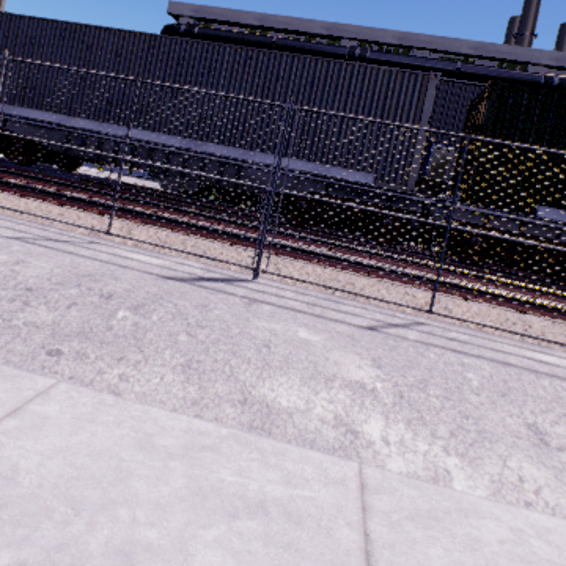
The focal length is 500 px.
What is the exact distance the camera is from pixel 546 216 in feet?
34.0

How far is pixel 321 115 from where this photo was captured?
11010mm

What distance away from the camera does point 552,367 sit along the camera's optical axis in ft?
17.2

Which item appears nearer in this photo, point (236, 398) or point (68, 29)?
point (236, 398)

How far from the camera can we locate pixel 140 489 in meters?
1.77

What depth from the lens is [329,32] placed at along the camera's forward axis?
26426 mm

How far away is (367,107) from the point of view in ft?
35.5

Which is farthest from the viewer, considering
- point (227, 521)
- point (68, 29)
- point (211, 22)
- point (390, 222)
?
point (211, 22)

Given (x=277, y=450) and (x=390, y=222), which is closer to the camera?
(x=277, y=450)

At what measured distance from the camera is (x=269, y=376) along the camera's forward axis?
378cm

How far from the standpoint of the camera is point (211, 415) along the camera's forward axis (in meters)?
3.37

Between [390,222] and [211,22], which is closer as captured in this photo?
[390,222]

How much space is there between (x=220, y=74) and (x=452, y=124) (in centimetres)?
1163

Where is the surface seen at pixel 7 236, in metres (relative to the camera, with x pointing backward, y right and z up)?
(-5.73, -3.21, 0.56)

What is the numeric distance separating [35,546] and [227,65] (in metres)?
11.4

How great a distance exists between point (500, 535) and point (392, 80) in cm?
1028

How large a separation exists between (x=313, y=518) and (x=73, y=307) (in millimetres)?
3005

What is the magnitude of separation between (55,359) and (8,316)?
684 mm

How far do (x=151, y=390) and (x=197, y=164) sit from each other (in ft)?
29.5

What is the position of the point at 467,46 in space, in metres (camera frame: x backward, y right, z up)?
(-25.35, 9.82, 12.63)

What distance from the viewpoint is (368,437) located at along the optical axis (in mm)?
3417

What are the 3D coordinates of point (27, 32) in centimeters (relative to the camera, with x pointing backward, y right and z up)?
(-1205, -671, 656)

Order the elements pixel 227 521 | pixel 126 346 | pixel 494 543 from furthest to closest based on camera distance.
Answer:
pixel 126 346 → pixel 494 543 → pixel 227 521
